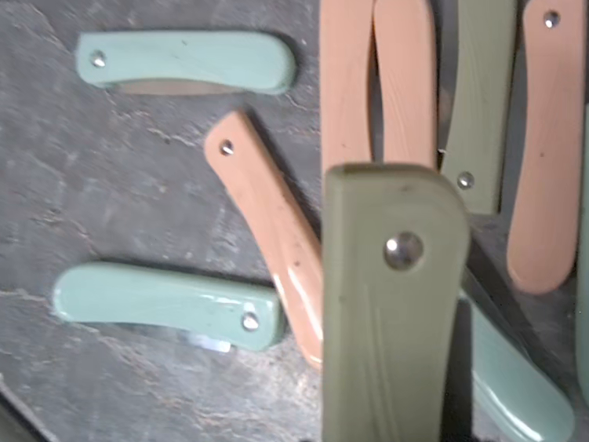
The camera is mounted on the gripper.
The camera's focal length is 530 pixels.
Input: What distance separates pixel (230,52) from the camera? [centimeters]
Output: About 21.4 cm.
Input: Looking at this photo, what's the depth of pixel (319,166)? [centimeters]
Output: About 20.7 cm.
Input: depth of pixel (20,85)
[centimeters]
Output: About 26.3 cm.
